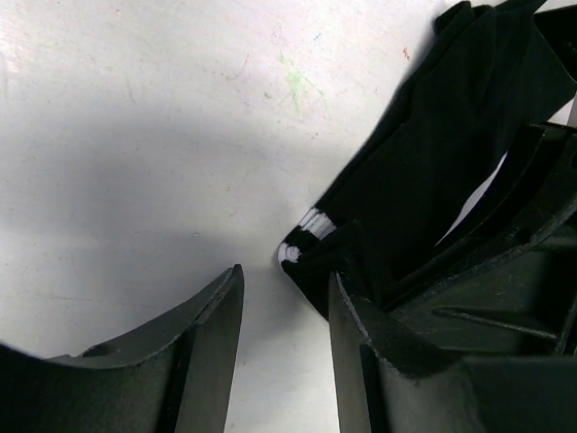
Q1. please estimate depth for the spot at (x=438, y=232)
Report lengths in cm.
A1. I'd estimate 22 centimeters.

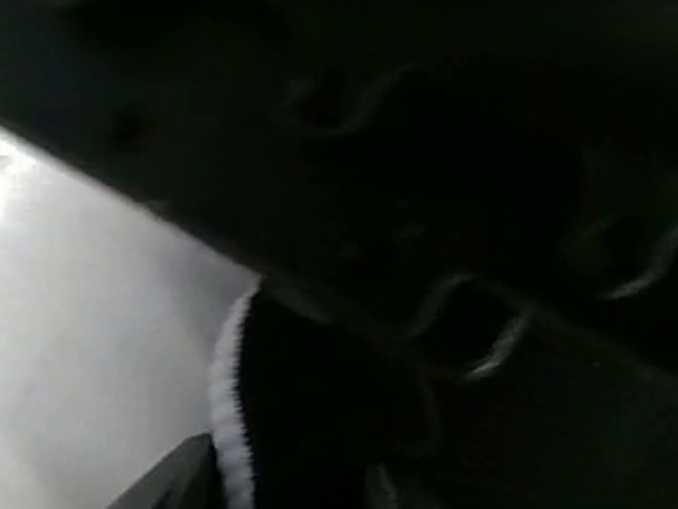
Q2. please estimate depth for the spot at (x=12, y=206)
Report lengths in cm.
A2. I'd estimate 15 centimeters.

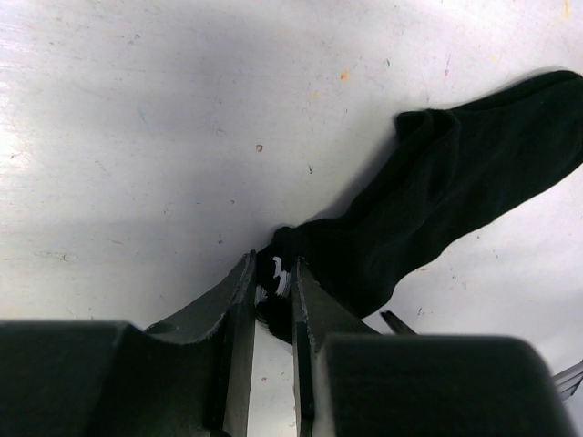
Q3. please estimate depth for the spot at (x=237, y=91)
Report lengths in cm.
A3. I'd estimate 12 centimeters.

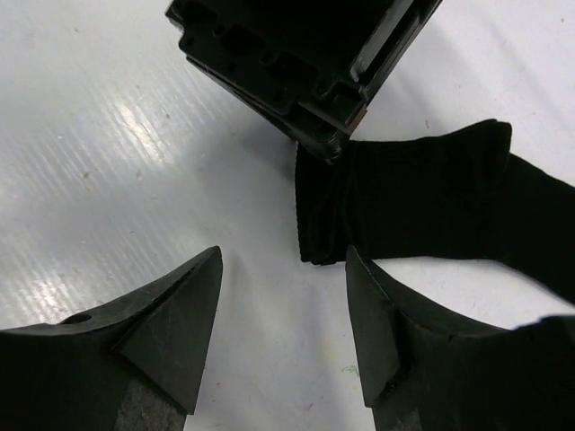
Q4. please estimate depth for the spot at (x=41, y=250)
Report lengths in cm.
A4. I'd estimate 16 centimeters.

